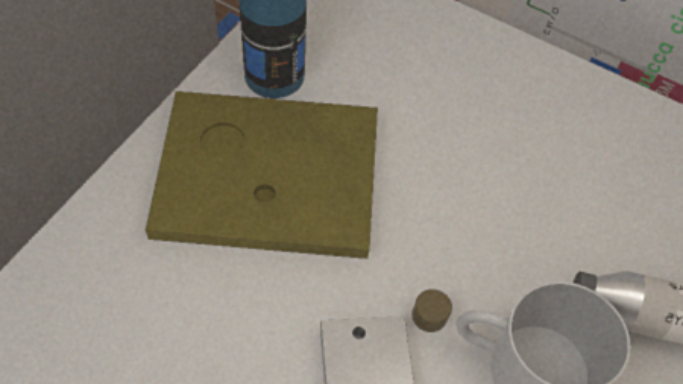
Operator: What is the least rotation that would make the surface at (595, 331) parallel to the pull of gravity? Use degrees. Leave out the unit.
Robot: 3
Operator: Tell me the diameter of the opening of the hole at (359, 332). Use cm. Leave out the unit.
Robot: 1.2
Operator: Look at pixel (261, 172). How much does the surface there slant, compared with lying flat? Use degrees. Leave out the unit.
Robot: 0
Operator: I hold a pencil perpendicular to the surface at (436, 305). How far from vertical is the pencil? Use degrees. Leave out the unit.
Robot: 0
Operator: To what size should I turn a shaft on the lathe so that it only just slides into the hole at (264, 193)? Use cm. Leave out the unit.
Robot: 2.1
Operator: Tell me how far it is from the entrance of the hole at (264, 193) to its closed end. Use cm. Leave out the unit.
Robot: 0.9
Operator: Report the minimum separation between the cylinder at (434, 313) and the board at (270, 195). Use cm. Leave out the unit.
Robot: 6.1
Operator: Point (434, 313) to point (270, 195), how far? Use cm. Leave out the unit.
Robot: 19.0
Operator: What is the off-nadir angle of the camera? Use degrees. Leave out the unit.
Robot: 34
